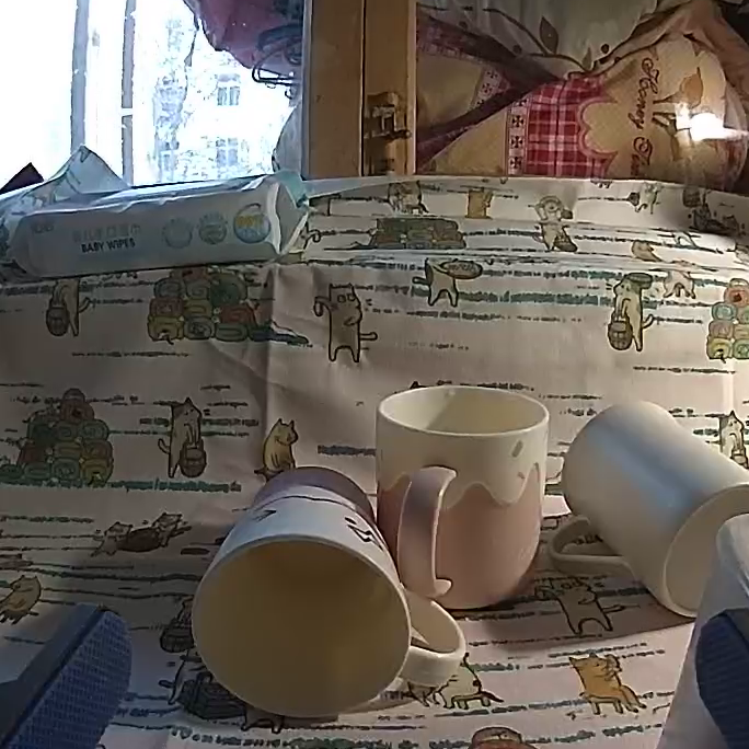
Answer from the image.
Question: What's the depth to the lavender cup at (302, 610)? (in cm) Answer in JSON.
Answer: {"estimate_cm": 23}

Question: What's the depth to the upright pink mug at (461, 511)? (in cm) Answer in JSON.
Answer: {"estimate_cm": 29}

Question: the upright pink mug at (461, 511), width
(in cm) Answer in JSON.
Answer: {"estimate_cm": 7}

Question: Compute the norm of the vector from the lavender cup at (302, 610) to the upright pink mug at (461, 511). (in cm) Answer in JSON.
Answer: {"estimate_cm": 9}

